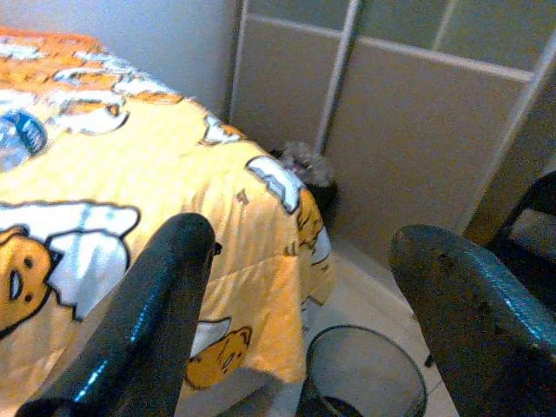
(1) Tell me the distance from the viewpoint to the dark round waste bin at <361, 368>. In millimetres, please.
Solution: About 831 mm
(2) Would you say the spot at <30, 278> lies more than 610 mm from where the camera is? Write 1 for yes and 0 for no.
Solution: 0
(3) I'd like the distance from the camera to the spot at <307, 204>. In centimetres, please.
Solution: About 64.5 cm
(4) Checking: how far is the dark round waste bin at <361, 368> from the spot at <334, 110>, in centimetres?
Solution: About 92.1 cm
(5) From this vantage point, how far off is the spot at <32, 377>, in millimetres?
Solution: About 383 mm
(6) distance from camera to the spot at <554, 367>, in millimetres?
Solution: About 53 mm
